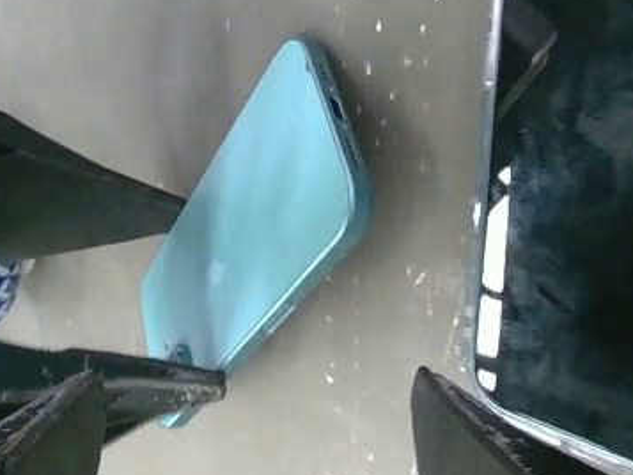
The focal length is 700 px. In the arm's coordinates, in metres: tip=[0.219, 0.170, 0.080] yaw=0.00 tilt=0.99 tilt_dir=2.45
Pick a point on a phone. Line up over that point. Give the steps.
Phone: at (279, 208)
Going straight down, the gripper lands at: (451, 318)
Gap right in the picture ~ -0.045 m
Gap up in the picture ~ 0.026 m
Picture right, in the arm's axes = (cos(yaw), sin(yaw)) = (cos(0.00), sin(0.00)) = (1.000, 0.000)
Picture up, in the arm's axes = (-sin(yaw), cos(yaw)) = (0.000, 1.000)
Move = gap right * picture right + gap up * picture up = -0.045 * (1.000, 0.000) + 0.026 * (0.000, 1.000) = (-0.045, 0.026) m
Goal = tip + move = (0.219, 0.170) + (-0.045, 0.026) = (0.174, 0.196) m
Distance to move = sqrt((-0.045)**2 + 0.026**2) = 0.052 m
Lined up already (within 0.02 m)? 0.052 >= 0.02, so no
